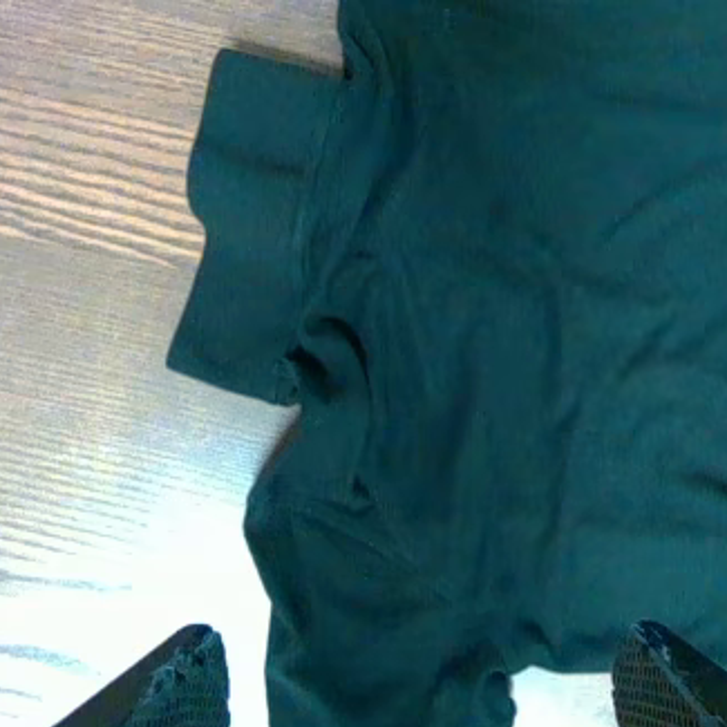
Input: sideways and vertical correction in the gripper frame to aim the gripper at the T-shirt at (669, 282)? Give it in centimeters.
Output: Right by 15.2 cm, down by 5.8 cm.
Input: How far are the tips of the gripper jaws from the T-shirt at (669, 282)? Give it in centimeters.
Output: About 39.8 cm.
